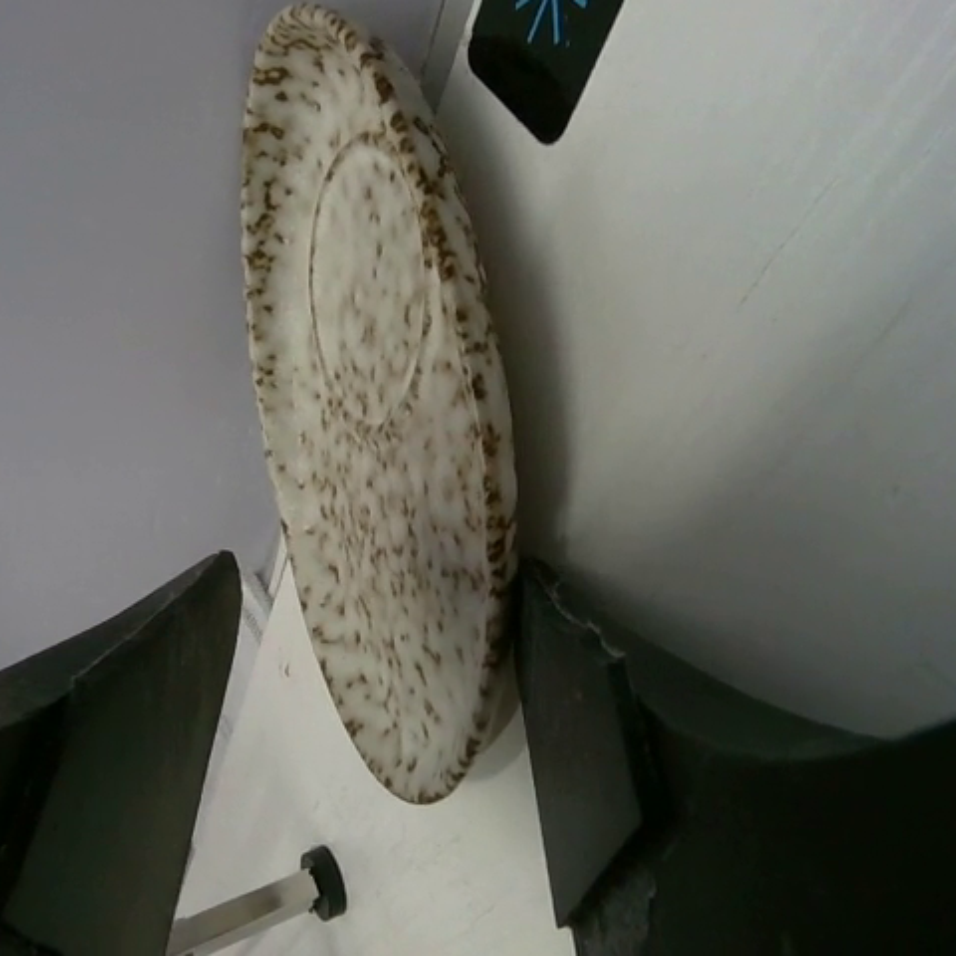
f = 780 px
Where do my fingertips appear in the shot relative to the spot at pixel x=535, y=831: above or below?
above

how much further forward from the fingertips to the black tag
4.9 cm

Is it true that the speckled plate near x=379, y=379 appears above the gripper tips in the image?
yes

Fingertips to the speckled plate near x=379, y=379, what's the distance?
4.4 cm

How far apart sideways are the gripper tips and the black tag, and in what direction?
2.6 cm right

